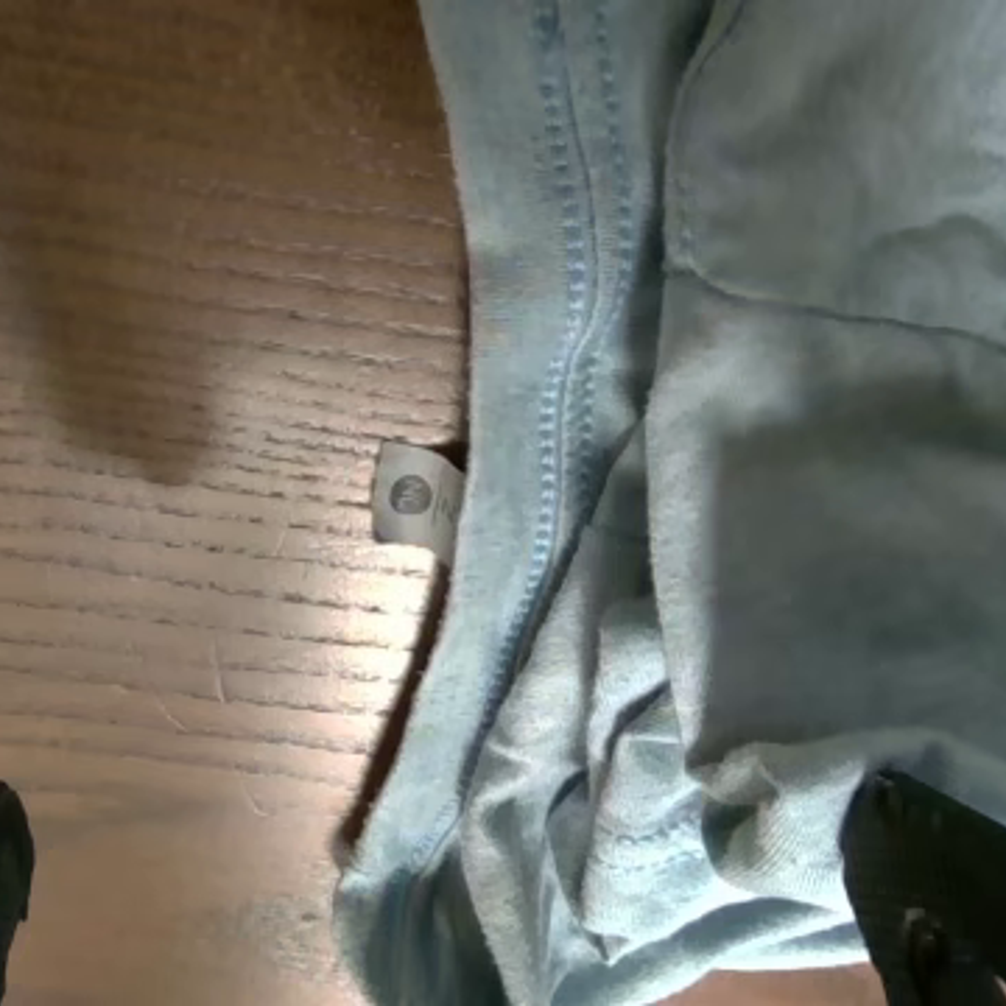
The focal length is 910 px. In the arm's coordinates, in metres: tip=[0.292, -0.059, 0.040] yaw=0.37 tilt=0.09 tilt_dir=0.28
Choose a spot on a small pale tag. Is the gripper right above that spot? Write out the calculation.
Small pale tag: pixel (417, 490)
Where the gripper would land: (404, 569)
Gap right in the image ≈ 0.002 m
Gap up in the image ≈ 0.013 m
Image right, in the arm's axes = (cos(yaw), sin(yaw)) = (cos(0.37), sin(0.37)) = (0.932, 0.362)
Image up, in the arm's axes = (-sin(yaw), cos(yaw)) = (-0.362, 0.932)
Move = gap right × image right + gap up × image up = 0.002 × (0.932, 0.362) + 0.013 × (-0.362, 0.932) = (-0.003, 0.013) m
Goal = tip + move = (0.292, -0.059) + (-0.003, 0.013) = (0.289, -0.046) m
Length of the move = √((-0.003)² + 0.013²) = 0.013 m
Lined up (within 0.02 m)? 0.013 < 0.02, so yes
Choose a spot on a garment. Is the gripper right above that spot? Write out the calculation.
Garment: pixel (895, 504)
Where the gripper would land: (404, 569)
Gap right in the image ≈ 0.069 m
Gap up in the image ≈ 0.016 m
Image right, in the arm's axes = (cos(yaw), sin(yaw)) = (cos(0.37), sin(0.37)) = (0.932, 0.362)
Image up, in the arm's axes = (-sin(yaw), cos(yaw)) = (-0.362, 0.932)
Move = gap right × image right + gap up × image up = 0.069 × (0.932, 0.362) + 0.016 × (-0.362, 0.932) = (0.059, 0.040) m
Goal = tip + move = (0.292, -0.059) + (0.059, 0.040) = (0.351, -0.019) m
Length of the move = √(0.059² + 0.040²) = 0.071 m
Lined up (within 0.02 m)? 0.071 ≥ 0.02, so no
